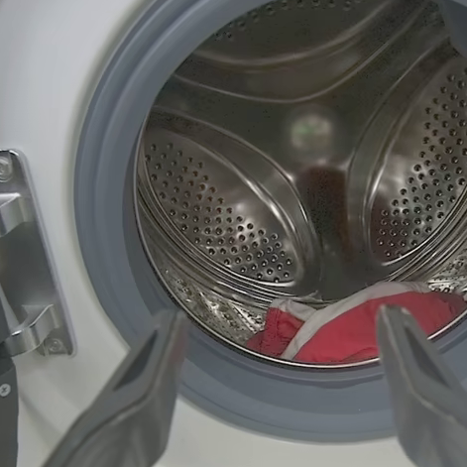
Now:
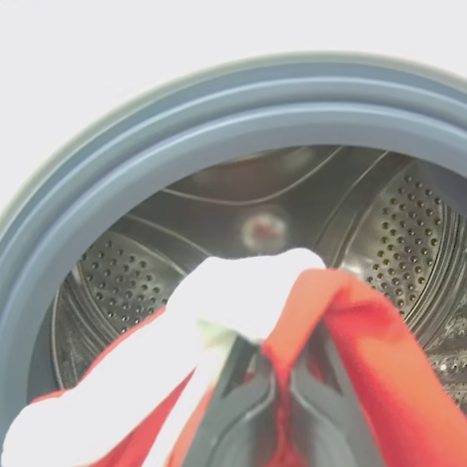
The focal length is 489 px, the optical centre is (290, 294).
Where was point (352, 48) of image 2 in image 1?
out of view
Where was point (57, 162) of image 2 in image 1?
[148, 2]
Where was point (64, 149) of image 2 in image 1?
out of view
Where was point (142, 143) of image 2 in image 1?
out of view
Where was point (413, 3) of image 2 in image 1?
out of view
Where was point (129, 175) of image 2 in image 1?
[203, 11]
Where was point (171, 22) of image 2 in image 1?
out of view
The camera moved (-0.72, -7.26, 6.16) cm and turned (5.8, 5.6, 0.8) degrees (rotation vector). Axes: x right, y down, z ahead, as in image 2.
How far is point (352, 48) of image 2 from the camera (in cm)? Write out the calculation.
Match in image 1: out of view, so can't triangulate
Depth by eye ≈ 18.9 cm
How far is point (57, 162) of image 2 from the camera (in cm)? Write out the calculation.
Match in image 1: (148, 2)
Lens distortion: too large to triangulate
Depth by eye ≈ 19.6 cm
